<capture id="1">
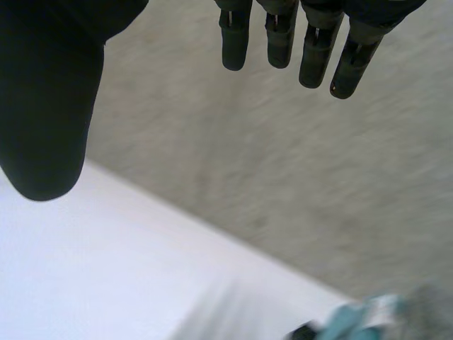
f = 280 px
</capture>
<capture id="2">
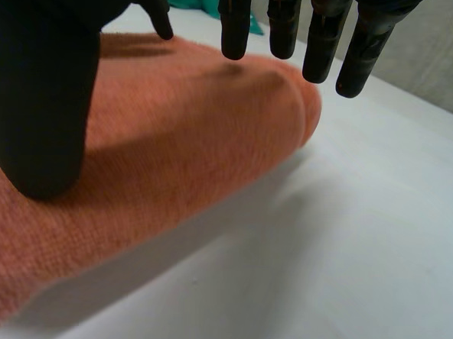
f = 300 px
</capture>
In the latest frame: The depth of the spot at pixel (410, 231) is 0.219 m.
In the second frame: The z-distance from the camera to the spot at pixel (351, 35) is 0.617 m.
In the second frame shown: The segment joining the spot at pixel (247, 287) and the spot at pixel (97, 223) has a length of 0.080 m.
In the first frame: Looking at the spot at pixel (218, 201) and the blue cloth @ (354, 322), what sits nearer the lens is the blue cloth @ (354, 322).
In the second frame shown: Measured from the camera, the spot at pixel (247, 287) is 0.151 m away.
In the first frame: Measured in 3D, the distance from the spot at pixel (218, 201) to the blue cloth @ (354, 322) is 0.450 m.
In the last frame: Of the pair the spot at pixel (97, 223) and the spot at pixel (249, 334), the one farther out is the spot at pixel (249, 334).
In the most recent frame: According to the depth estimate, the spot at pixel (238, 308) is 0.141 m from the camera.
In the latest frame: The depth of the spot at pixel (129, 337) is 0.120 m.
